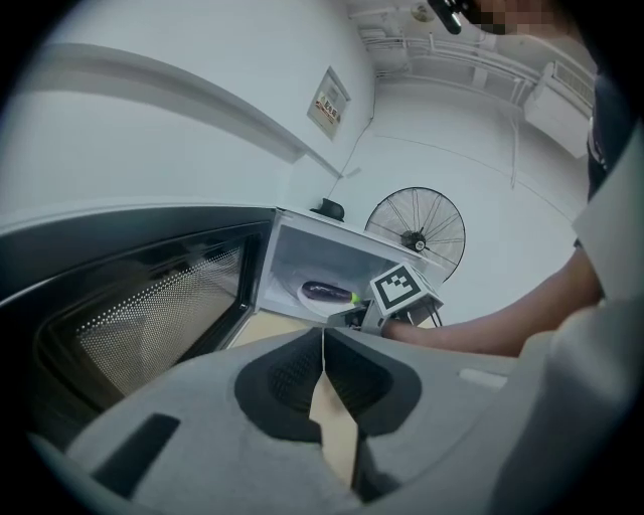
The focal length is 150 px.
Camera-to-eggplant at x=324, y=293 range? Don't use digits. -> three hundred ninety-four millimetres
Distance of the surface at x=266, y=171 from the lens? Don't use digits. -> one thousand thirty-three millimetres
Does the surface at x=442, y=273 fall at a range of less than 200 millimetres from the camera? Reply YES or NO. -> NO
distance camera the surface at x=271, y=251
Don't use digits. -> three hundred three millimetres
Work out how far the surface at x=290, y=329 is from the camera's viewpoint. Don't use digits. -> three hundred thirty-eight millimetres
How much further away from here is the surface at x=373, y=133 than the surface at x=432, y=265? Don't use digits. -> one thousand one hundred eighty-one millimetres
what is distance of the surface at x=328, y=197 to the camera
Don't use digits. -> one thousand seven hundred forty-two millimetres
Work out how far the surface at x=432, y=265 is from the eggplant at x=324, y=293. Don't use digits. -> two hundred seventy-three millimetres
